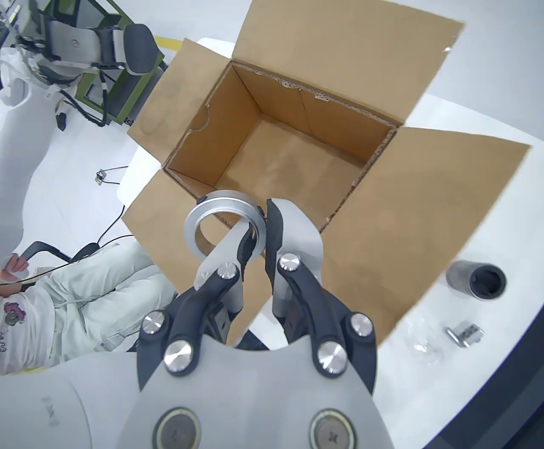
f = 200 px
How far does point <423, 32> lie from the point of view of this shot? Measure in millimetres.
204
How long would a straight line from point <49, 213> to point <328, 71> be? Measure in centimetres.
269.7
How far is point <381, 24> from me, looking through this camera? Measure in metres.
0.224
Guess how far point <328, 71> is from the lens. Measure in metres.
0.262
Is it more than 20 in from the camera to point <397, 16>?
nope
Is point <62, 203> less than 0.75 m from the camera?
nope
